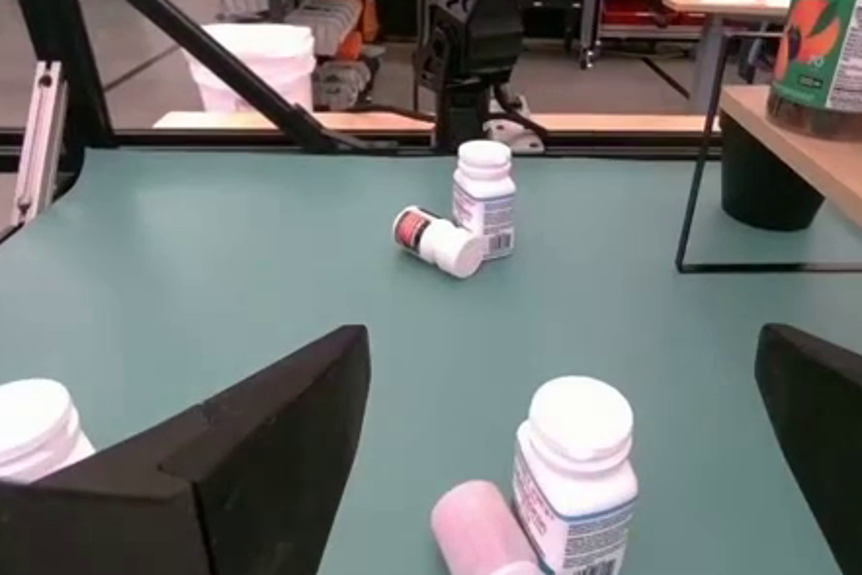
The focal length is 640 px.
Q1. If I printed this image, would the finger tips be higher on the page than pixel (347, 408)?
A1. yes

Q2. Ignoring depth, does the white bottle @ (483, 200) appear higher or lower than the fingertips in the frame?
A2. higher

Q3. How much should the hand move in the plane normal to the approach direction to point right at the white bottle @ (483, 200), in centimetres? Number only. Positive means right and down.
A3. (-2.4, 8.1)

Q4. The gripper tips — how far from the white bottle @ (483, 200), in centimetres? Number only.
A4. 35.7

